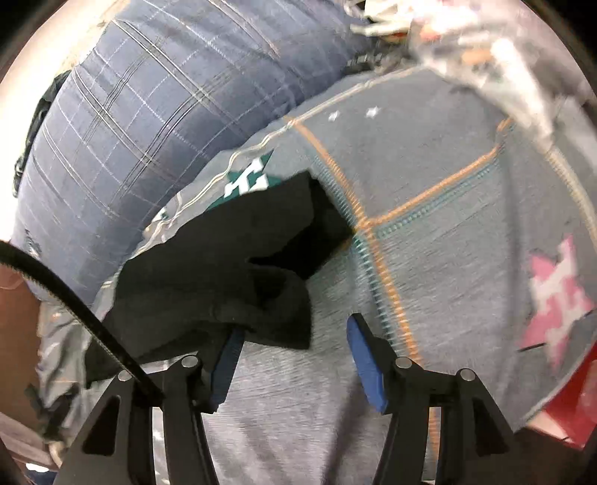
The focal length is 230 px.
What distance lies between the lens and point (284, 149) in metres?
0.24

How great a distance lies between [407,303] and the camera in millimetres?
122

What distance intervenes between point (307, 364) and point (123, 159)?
1.531ft

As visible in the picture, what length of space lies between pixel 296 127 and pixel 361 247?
0.19 m

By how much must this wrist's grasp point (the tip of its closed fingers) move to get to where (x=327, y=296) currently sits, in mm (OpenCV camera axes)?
(20, -11, 20)

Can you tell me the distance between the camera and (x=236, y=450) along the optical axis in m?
0.13

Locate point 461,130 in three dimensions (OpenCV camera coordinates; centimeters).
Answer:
(14.6, -11.1, 13.9)

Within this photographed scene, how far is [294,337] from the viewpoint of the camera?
13.8 cm

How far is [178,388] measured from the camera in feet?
0.20

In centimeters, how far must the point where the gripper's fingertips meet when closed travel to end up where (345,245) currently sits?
6.2

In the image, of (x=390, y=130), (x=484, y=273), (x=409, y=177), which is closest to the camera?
(x=484, y=273)

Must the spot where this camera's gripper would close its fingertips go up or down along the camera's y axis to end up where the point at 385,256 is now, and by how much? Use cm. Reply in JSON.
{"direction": "up", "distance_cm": 3.7}

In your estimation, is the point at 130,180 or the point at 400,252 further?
the point at 130,180

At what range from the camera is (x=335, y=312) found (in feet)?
0.47

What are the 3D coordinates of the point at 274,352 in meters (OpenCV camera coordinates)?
(-0.015, 0.067, 0.152)

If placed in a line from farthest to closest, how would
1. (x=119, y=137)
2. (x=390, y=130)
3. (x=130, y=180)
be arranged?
(x=130, y=180) > (x=119, y=137) > (x=390, y=130)

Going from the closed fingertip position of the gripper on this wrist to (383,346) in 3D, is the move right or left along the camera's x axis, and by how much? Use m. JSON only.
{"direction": "right", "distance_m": 0.035}

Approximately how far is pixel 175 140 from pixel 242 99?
0.14 metres

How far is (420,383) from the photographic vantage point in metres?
0.06

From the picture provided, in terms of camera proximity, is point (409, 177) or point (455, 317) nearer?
point (455, 317)

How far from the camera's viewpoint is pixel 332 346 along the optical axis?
0.13 metres

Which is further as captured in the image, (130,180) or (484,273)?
(130,180)

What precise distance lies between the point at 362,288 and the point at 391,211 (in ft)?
0.19

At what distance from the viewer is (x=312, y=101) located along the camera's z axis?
0.31 m

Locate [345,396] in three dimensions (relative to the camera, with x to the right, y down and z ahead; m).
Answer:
(0.030, 0.084, 0.117)

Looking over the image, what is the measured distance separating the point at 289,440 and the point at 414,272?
0.14 meters

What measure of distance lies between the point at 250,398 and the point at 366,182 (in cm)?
18.8
